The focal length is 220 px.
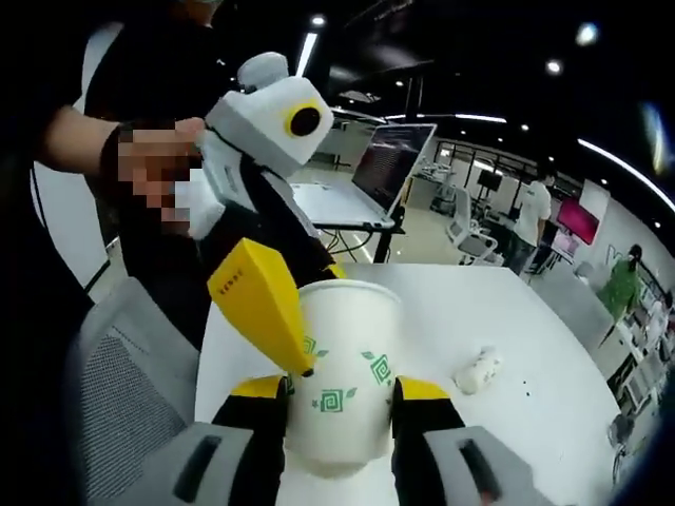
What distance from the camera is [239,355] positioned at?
309mm

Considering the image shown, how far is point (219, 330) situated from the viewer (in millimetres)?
340

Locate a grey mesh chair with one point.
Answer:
(116, 390)

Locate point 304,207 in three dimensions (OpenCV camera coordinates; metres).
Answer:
(-0.080, -0.147, 0.500)

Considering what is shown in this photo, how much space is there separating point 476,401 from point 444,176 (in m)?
5.437

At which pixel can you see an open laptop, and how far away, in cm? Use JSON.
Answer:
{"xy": [390, 164], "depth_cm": 49.6}

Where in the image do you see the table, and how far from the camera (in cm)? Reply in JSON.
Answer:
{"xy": [456, 316], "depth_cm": 48.8}

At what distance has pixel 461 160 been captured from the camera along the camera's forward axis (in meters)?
4.750

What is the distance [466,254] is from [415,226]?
1.790 m

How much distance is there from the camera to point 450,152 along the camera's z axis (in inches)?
192.20

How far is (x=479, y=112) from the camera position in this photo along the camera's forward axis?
280.8cm

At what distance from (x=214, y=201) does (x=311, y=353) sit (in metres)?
0.079

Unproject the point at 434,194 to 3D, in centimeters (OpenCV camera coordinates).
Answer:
(219.5, -173.3, 455.0)

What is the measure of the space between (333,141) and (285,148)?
5.875 meters

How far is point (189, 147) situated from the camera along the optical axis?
10.1 centimetres

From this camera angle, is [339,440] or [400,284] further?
[400,284]

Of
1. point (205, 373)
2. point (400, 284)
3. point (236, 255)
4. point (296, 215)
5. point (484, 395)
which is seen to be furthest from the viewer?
point (400, 284)

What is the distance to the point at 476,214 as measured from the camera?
402.5 cm

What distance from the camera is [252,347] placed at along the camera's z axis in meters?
0.329

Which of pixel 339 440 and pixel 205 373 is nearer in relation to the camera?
pixel 339 440
